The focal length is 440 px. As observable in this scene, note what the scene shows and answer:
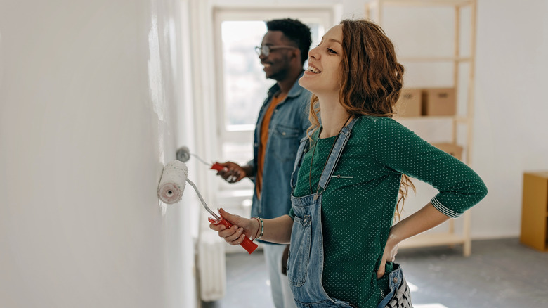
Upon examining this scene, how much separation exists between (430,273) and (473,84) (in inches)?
58.8

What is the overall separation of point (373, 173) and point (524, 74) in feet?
11.5

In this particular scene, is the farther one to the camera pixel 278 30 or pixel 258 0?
pixel 258 0

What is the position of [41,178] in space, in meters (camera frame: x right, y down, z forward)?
(-0.23, 0.02, 0.44)

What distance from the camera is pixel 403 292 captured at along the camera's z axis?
1.05 m

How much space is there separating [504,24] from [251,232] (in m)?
3.53

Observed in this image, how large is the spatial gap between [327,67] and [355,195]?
1.06 ft

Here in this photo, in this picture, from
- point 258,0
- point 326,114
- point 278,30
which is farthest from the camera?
point 258,0

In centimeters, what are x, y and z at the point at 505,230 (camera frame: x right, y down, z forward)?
(211, 70, 398)

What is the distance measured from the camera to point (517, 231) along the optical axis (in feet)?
13.1

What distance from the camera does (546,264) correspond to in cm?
329

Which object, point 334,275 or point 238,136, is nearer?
point 334,275

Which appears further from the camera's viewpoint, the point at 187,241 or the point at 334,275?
the point at 187,241

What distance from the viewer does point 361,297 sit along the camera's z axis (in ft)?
3.33

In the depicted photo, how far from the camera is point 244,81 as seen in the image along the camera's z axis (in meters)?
3.77

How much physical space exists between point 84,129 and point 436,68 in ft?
12.0

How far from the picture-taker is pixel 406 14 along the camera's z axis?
143 inches

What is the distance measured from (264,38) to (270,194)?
2.21ft

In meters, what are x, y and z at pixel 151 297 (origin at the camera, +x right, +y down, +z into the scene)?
(-0.23, 0.27, 0.82)

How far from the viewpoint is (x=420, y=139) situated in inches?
37.9

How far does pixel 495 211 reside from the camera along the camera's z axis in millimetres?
3943

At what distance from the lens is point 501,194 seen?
12.9 ft

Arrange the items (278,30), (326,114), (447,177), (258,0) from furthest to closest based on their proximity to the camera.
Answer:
(258,0) > (278,30) > (326,114) > (447,177)
